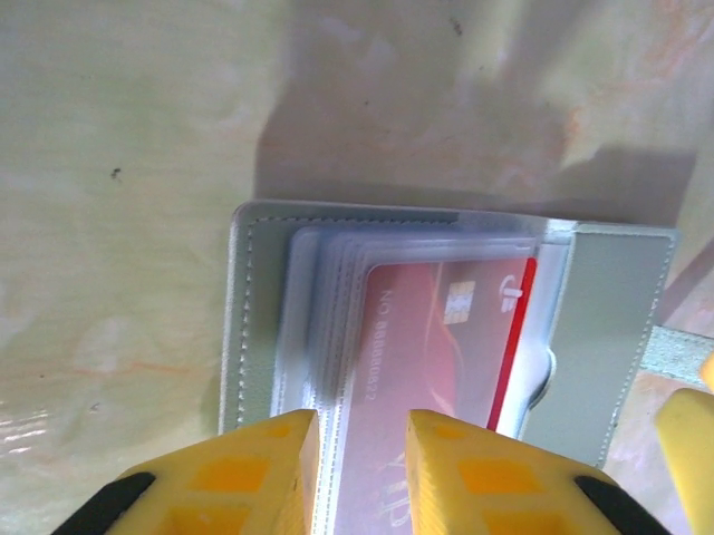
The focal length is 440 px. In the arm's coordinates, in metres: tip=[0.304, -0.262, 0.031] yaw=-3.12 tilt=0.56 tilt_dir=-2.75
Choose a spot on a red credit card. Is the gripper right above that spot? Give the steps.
Red credit card: at (430, 357)
Where the gripper would land: (352, 393)
Offset right in the picture ≈ 0.021 m
Offset up in the picture ≈ 0.004 m
Picture right, in the arm's axes = (cos(yaw), sin(yaw)) = (cos(-3.12), sin(-3.12)) = (-1.000, -0.022)
Picture up, in the arm's axes = (-sin(yaw), cos(yaw)) = (0.022, -1.000)
Move = offset right · picture right + offset up · picture up = 0.021 · (-1.000, -0.022) + 0.004 · (0.022, -1.000) = (-0.021, -0.004) m
Goal = tip + move = (0.304, -0.262) + (-0.021, -0.004) = (0.283, -0.266) m
Distance to move = √((-0.021)² + (-0.004)²) = 0.021 m
Lined up (within 0.02 m)? 0.021 ≥ 0.02, so no
